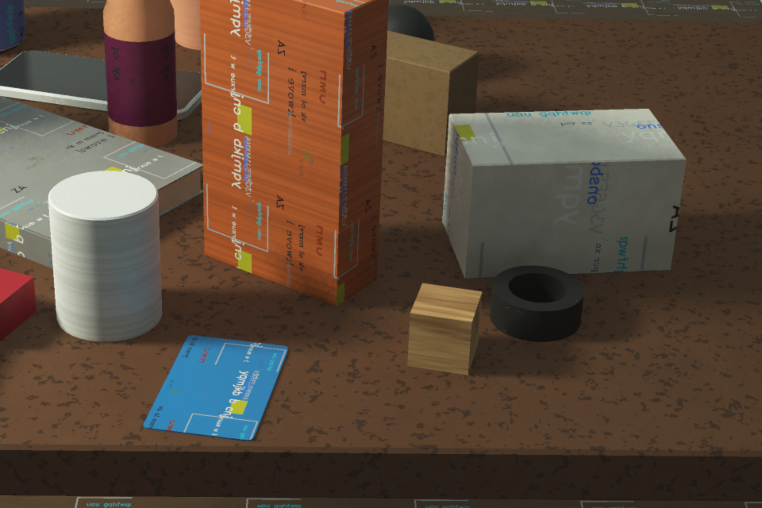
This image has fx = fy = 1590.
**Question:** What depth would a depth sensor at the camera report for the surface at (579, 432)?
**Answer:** 769 mm.

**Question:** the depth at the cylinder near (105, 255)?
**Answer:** 799 mm.

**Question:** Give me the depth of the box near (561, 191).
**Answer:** 878 mm.

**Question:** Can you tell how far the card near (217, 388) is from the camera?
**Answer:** 789 mm.

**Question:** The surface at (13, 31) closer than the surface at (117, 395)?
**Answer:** No.

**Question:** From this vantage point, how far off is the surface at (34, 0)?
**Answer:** 3107 mm.

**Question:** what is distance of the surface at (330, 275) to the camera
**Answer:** 857 mm.

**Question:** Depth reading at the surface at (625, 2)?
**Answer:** 3225 mm.

